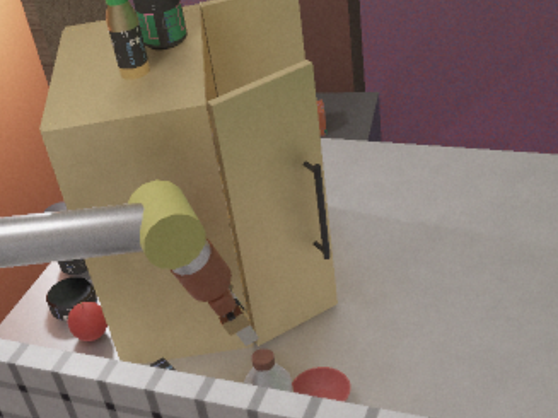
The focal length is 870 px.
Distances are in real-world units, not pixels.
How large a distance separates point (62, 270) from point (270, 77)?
63.7cm

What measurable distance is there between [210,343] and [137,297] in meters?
0.147

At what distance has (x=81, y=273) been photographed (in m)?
1.592

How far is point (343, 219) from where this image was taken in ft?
5.339

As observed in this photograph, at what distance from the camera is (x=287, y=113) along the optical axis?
1.204 metres

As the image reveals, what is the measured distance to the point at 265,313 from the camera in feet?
4.419

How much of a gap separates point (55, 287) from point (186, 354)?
0.972ft

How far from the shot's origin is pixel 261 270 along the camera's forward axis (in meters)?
1.303

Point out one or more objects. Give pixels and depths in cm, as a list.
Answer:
- can (69, 296): 148.6 cm
- jar (157, 4): 124.4 cm
- bottle (125, 34): 118.7 cm
- bowl (323, 384): 127.8 cm

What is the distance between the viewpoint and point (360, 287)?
4.797ft

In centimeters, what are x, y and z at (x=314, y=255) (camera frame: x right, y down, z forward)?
(5.5, 7.2, 135.1)

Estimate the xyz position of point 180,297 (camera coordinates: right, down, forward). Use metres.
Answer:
(-0.149, 0.133, 1.305)

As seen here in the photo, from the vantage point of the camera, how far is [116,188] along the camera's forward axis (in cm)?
119.0

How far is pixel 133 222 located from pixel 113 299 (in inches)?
11.77

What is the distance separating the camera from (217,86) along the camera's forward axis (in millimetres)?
1477
